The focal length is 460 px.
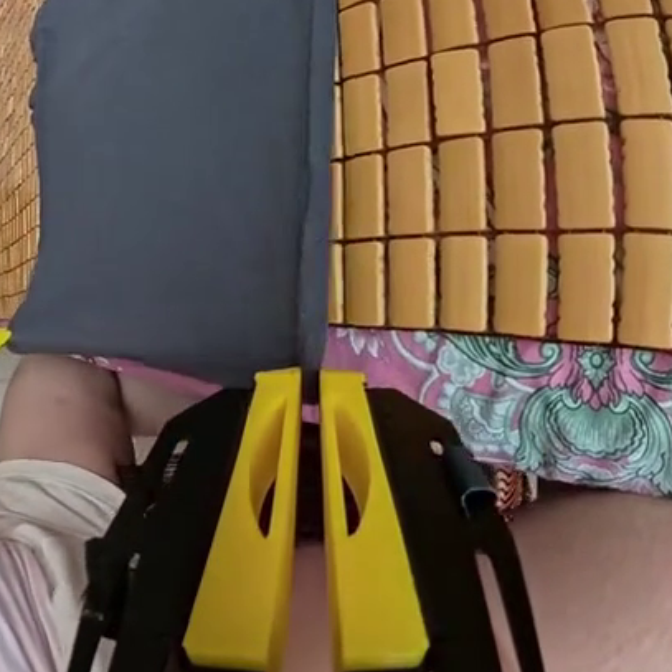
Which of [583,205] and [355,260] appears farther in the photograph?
[355,260]

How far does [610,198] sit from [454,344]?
0.266 ft

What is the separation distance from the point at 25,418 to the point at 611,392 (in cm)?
57.9

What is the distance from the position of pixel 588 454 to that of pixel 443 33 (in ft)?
0.587

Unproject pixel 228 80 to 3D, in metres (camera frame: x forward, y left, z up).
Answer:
(0.247, 0.061, 0.152)

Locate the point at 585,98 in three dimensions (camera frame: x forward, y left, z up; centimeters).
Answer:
(13.8, -8.7, 8.3)

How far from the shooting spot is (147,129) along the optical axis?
11.74 inches

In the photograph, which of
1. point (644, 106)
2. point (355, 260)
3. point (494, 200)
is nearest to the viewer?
point (644, 106)

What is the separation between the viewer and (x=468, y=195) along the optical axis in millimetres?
171

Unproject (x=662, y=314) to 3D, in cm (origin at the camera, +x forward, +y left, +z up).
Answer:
(13.1, -10.7, 0.9)

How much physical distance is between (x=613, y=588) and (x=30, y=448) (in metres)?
0.539

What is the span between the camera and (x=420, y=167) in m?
0.182

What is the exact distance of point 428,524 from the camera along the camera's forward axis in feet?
0.245

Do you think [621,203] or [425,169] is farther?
[425,169]

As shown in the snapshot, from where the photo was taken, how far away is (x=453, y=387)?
0.190 meters

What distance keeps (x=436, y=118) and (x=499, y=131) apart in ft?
0.093

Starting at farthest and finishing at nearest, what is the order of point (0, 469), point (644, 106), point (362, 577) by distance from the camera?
point (0, 469)
point (644, 106)
point (362, 577)

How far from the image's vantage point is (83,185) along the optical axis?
368 mm

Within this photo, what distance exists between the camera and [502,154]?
6.29 inches

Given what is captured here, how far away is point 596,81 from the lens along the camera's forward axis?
0.135m

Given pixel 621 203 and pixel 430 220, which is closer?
pixel 621 203

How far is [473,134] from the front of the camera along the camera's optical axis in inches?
6.60

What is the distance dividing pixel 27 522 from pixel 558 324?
440mm
